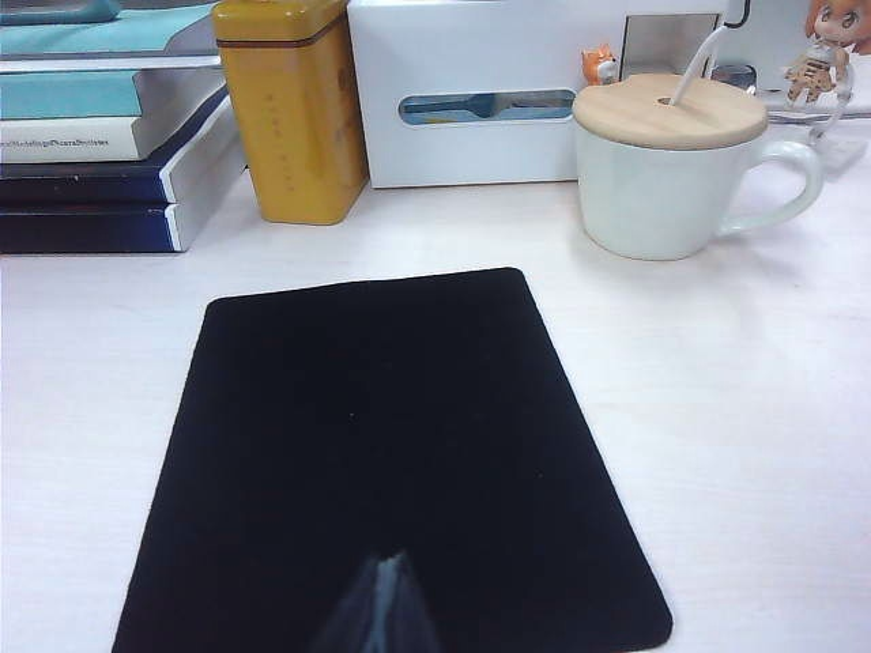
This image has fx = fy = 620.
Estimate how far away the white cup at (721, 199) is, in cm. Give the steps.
Actual size ≈ 12.5 cm
Opposite edges: (580, 190), (809, 205)
Size in pixels = √((809 - 580)² + (205 - 190)²) = 229 px
Depth = focal length × actual size / size in pixels = 620 × 12.5 / 229 = 33.8 cm
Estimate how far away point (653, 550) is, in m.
0.224
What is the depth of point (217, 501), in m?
0.246
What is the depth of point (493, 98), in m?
0.414
